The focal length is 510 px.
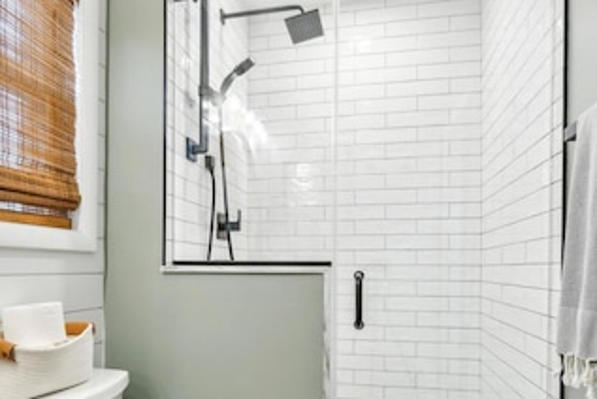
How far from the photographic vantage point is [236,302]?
1.65m

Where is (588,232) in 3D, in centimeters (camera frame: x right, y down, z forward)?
(59, 8, 106)

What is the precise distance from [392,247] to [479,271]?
1.39 ft

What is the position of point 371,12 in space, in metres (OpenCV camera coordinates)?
(0.33, -0.84, 2.47)

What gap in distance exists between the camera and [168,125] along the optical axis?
6.01 ft

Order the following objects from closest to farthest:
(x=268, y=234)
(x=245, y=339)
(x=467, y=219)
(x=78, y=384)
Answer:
(x=78, y=384) < (x=245, y=339) < (x=268, y=234) < (x=467, y=219)

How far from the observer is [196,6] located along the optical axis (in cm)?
204

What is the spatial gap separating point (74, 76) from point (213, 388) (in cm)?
113

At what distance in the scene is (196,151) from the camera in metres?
1.98

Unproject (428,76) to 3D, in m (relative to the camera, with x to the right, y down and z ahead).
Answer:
(0.62, -0.57, 2.55)

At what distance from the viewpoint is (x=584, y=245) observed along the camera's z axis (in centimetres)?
109

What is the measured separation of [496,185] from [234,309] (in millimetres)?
1313

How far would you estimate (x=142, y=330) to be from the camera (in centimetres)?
170

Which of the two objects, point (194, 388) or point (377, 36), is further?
point (377, 36)

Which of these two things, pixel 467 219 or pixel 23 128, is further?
pixel 467 219

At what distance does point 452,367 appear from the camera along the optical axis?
7.85ft

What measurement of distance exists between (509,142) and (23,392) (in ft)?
6.23

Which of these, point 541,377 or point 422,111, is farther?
point 422,111

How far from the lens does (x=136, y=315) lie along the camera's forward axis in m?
1.71

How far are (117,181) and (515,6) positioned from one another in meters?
1.64

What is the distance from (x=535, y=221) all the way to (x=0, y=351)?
1.66 meters

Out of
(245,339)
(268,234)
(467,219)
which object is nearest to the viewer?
(245,339)

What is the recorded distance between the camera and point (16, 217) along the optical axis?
138cm
